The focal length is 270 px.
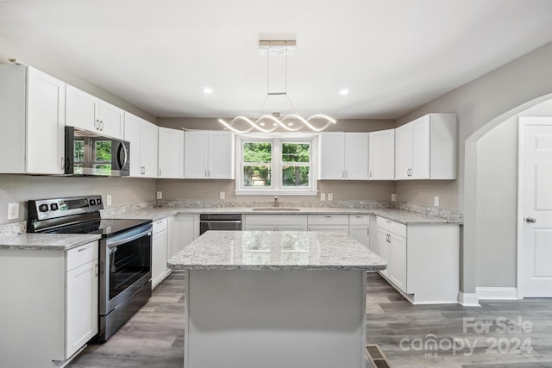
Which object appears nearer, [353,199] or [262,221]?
[262,221]

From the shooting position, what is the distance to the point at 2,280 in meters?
1.92

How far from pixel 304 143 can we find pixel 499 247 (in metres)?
3.09

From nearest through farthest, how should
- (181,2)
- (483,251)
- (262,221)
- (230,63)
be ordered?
1. (181,2)
2. (230,63)
3. (483,251)
4. (262,221)

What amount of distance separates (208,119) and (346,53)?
2.92 metres

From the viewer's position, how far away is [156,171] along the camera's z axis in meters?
4.07

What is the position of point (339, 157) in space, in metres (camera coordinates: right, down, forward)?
(1.05, -0.44, 4.51)

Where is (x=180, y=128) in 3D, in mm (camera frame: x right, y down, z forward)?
(-1627, -942, 4625)

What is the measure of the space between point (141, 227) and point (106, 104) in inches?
53.1

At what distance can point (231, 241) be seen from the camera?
6.85 ft

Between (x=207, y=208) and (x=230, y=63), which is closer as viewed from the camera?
(x=230, y=63)

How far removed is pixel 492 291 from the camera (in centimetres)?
316

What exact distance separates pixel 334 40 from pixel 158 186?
12.3 feet

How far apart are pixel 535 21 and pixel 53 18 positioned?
11.0 ft

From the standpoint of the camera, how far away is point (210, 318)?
1.69 meters

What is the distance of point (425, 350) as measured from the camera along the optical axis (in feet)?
7.32

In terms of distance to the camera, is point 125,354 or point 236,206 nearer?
point 125,354

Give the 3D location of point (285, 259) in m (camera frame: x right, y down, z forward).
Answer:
(0.06, 0.44, 1.58)

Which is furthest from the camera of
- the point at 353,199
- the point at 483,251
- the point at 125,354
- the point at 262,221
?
the point at 353,199

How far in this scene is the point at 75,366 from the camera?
2.03 metres

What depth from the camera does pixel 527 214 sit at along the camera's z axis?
125 inches

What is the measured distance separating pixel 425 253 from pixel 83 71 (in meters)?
4.16

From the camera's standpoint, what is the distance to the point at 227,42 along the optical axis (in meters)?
2.21
